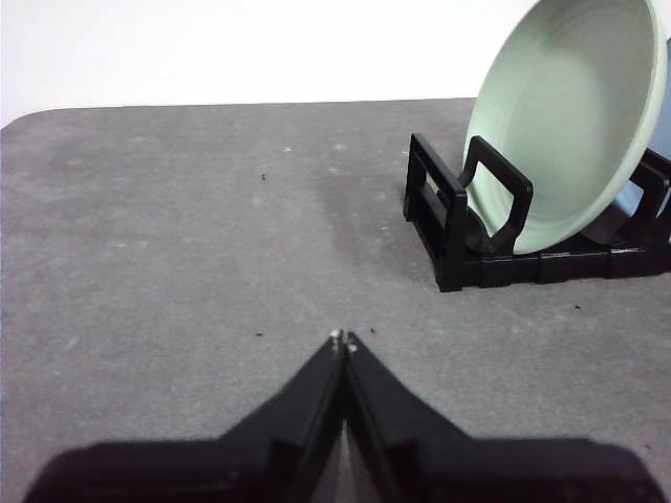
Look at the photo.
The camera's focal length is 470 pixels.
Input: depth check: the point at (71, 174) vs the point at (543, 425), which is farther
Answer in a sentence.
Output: The point at (71, 174) is deeper.
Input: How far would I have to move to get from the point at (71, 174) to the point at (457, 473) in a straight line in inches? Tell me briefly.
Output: approx 22.9 inches
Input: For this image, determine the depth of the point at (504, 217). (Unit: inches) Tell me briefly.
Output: Roughly 15.6 inches.
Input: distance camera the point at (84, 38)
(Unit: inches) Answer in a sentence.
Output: It's roughly 26.8 inches from the lens.
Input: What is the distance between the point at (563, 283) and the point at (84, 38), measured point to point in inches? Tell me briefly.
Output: Straight line: 27.7 inches.
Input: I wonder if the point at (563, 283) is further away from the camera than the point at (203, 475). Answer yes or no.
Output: yes
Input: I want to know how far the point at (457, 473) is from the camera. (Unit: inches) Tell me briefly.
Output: 2.1 inches from the camera.
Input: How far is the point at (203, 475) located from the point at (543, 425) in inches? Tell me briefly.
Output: Around 9.9 inches, point to point.
